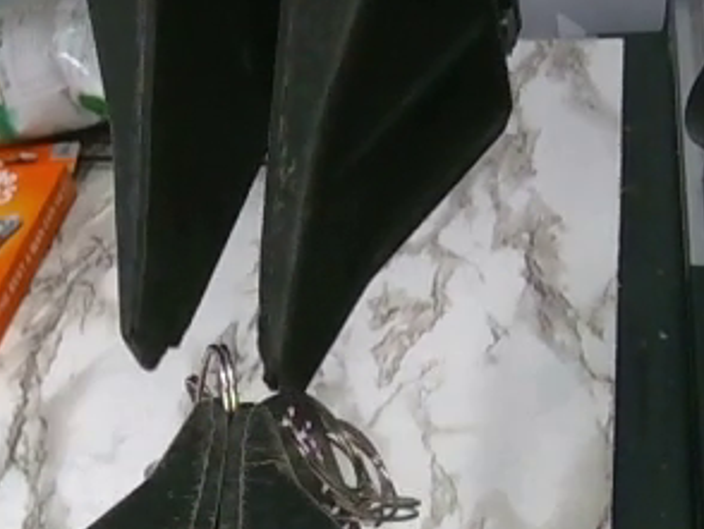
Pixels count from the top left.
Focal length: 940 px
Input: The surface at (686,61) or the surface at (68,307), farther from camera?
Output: Farther: the surface at (686,61)
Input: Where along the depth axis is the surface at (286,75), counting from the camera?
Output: It's roughly 15.5 centimetres from the lens.
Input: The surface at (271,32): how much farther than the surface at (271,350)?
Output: About 4.1 centimetres.
